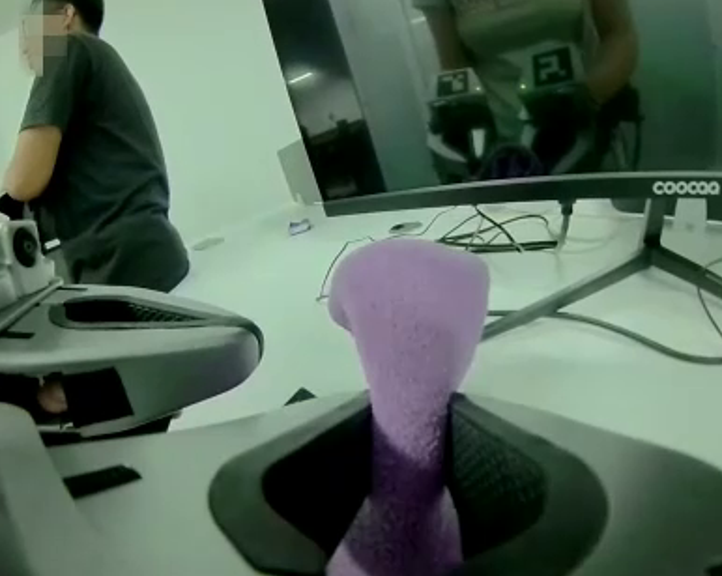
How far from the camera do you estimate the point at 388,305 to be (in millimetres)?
102

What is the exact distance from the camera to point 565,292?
0.192m

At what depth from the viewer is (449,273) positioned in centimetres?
10.4

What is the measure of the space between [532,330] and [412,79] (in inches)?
8.34

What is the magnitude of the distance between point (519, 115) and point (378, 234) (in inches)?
15.55

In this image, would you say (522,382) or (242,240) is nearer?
(522,382)

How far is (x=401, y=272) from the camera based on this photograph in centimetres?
10.4

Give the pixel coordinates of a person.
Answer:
[86, 169]

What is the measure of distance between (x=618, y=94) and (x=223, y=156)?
5.954ft

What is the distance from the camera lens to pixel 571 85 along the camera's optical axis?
10.9 cm

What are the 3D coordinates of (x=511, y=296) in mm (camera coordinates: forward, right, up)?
(246, 143, -11)

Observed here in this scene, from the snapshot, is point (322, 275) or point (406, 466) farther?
point (322, 275)

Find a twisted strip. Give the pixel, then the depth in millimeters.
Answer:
[404, 374], 95 millimeters

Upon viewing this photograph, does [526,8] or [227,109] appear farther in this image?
[227,109]

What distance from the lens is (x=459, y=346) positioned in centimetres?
9.8

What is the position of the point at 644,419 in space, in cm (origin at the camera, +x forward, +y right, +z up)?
(10.4, 15.1, -8.0)

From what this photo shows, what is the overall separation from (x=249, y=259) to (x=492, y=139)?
601mm

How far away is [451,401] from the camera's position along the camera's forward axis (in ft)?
0.297

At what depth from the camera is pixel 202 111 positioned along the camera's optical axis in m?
1.347
